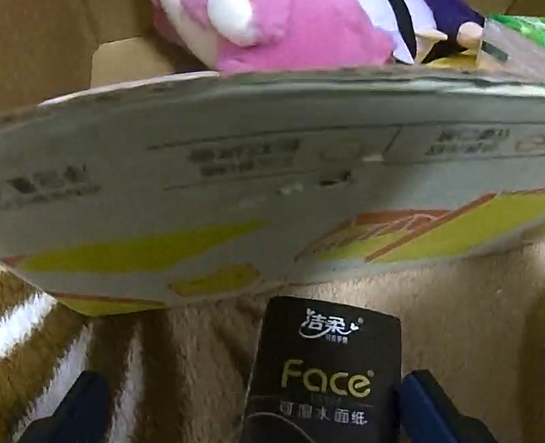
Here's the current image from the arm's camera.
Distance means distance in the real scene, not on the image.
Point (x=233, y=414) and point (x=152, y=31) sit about 18.1 centimeters from each other.
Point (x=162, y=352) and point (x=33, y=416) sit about 5.6 centimeters from each other.
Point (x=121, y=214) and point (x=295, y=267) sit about 6.5 centimeters from each other.
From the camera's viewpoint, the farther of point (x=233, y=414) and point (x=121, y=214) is point (x=233, y=414).
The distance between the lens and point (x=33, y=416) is 12.2 centimeters.
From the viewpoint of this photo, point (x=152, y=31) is 19.3 centimeters away.
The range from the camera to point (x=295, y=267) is 12.5 centimeters.
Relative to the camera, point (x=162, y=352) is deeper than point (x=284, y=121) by 8.6 centimeters.
